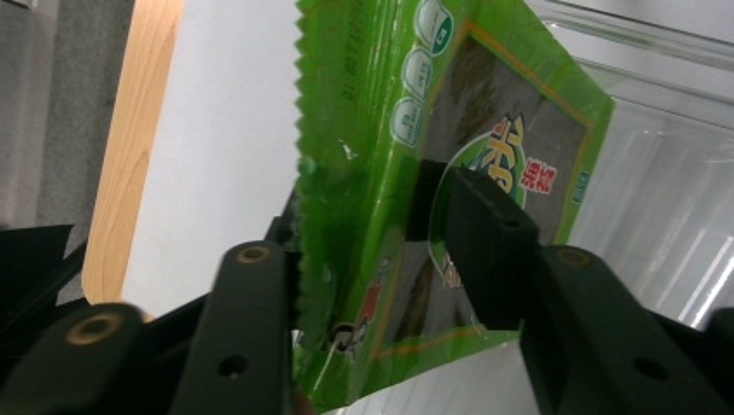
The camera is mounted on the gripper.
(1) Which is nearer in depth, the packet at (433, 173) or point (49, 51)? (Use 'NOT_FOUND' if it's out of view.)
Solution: The packet at (433, 173)
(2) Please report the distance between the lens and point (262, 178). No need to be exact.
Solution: Around 23 centimetres
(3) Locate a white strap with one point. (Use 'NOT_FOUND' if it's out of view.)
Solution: NOT_FOUND
